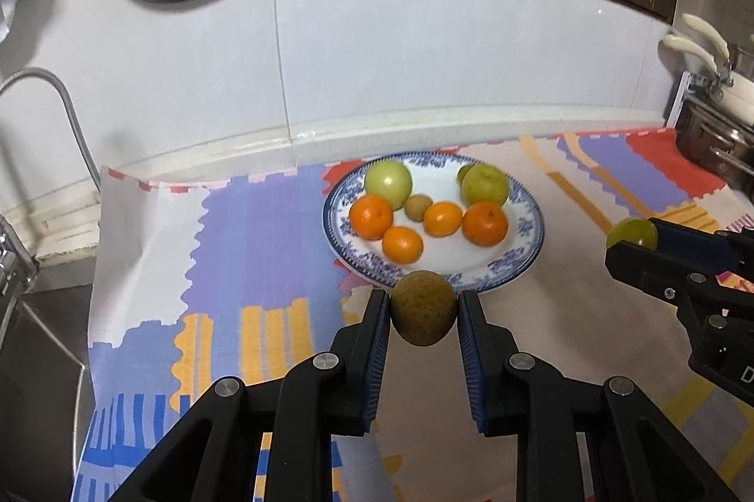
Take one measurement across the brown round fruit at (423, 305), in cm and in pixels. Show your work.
Physical size ≈ 2.8 cm
Edge pixels: (423, 270), (423, 346)
Size in the image = 346 - 270 = 76 px
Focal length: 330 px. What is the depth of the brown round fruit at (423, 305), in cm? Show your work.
Depth = focal length * physical size / size in the image = 330 * 2.8 / 76 = 12.2 cm
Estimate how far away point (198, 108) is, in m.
0.31
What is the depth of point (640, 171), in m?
0.45
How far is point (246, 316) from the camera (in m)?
0.23
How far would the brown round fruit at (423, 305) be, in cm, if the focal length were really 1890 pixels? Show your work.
Depth = focal length * physical size / size in the image = 1890 * 2.8 / 76 = 69.6 cm
